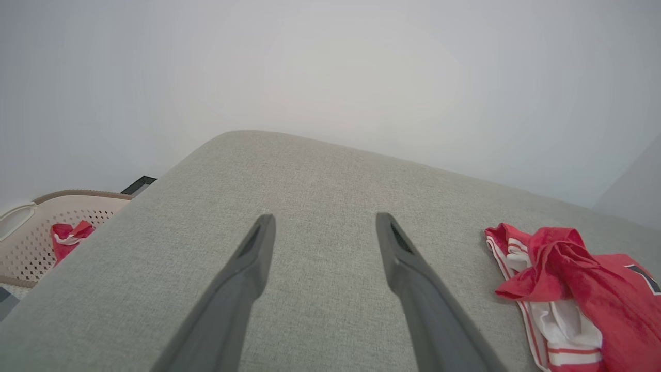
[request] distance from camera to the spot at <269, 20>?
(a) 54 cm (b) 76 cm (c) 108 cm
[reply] a
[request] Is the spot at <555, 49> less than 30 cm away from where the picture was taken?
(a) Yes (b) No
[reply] b
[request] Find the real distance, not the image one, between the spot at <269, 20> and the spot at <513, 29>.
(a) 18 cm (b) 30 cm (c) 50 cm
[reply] c
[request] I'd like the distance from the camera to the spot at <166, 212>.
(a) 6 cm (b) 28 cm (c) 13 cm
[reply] b
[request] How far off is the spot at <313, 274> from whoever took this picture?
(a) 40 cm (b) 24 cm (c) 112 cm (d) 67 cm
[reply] b
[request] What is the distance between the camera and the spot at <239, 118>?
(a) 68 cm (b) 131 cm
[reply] a
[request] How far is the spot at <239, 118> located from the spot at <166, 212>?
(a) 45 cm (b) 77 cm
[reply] a
